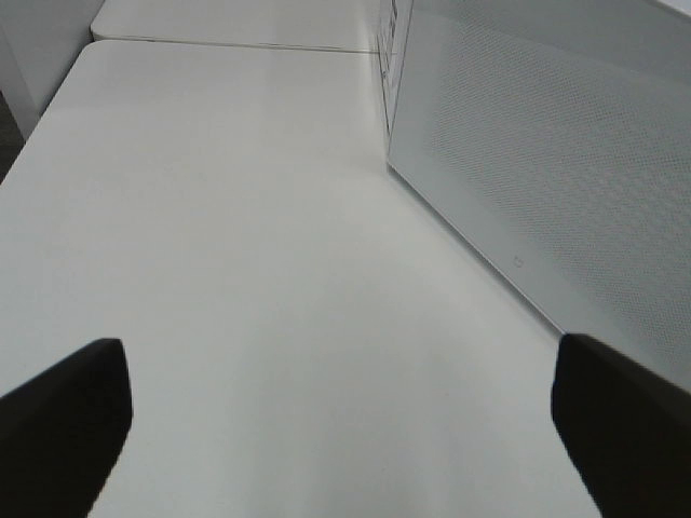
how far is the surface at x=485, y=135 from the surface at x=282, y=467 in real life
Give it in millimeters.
Roughly 268 mm in a straight line.
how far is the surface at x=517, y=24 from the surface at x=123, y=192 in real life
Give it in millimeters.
Roughly 359 mm in a straight line.
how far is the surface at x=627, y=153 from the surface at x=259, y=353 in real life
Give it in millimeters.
Roughly 269 mm in a straight line.
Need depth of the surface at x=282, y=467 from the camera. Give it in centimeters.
33.1 cm.
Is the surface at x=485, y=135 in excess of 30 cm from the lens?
Yes
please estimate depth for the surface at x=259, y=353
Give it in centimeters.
I'd estimate 38.5 cm.
